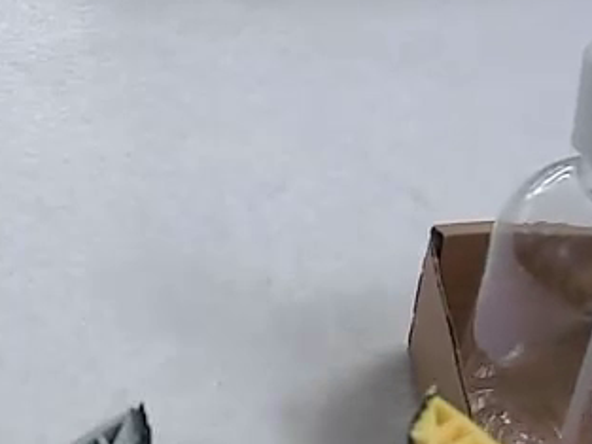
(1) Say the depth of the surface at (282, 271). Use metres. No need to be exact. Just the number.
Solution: 0.29
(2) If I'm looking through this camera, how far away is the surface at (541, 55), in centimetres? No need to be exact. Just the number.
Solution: 39
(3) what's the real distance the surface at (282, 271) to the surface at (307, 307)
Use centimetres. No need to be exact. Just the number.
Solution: 2
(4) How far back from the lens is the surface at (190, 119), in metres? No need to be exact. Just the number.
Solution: 0.35
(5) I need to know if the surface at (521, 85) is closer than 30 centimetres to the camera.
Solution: no
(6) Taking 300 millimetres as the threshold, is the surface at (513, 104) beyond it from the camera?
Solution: yes
